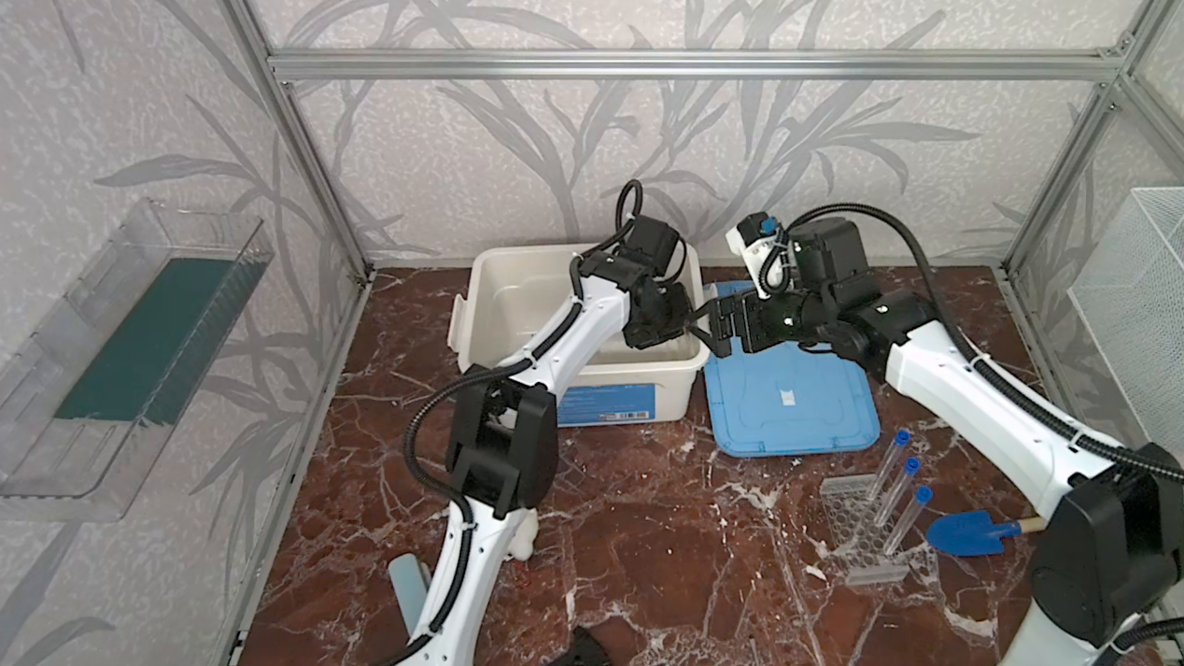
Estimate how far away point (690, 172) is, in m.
1.138
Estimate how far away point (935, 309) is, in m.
0.613
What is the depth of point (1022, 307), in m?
1.241
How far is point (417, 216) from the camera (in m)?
1.199
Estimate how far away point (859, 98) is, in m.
1.040
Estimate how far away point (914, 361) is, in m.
0.582
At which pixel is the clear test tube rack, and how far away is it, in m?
(854, 538), 0.916 m
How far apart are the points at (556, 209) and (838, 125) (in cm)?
48.8
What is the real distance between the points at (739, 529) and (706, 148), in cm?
58.7
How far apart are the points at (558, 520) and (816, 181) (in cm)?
68.5
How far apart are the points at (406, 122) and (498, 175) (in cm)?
15.8
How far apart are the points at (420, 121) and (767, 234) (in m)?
0.612
